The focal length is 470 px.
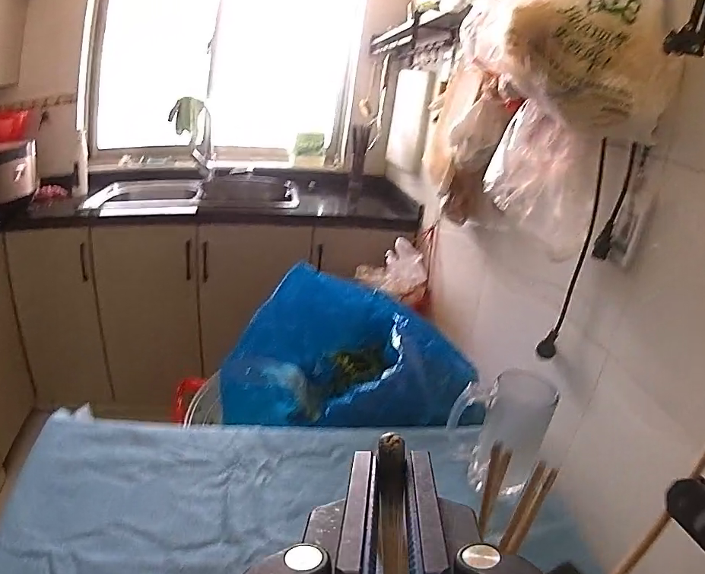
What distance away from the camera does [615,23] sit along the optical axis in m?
0.419

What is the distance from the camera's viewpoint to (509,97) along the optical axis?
0.721 m

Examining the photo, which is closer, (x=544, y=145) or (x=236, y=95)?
(x=544, y=145)

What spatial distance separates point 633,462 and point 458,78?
0.950 meters

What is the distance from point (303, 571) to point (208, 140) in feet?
6.104

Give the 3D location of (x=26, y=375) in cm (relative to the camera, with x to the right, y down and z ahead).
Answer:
(-125.9, 29.0, 145.0)

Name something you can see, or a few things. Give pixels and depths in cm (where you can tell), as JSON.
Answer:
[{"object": "wooden chopstick", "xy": [395, 566], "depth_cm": 11.0}, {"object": "blue-covered table", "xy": [131, 521], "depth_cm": 43.5}, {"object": "sink", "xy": [146, 193], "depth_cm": 158.1}, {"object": "blue plastic bag", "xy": [336, 361], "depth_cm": 91.7}, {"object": "glass mug", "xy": [515, 429]}]

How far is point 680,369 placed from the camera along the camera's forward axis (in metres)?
0.475

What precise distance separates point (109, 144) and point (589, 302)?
200.0 centimetres

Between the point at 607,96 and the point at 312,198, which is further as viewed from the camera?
the point at 312,198

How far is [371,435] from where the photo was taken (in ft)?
2.061

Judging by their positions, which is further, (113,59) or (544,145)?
(113,59)

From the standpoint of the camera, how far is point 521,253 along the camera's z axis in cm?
88.7

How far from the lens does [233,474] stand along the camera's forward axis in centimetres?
53.0

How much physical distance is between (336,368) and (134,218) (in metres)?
0.879

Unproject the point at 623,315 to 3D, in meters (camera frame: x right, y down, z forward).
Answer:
(0.387, 0.032, 0.591)

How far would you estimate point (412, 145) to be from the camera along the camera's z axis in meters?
1.546

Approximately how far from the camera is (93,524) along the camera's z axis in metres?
0.416
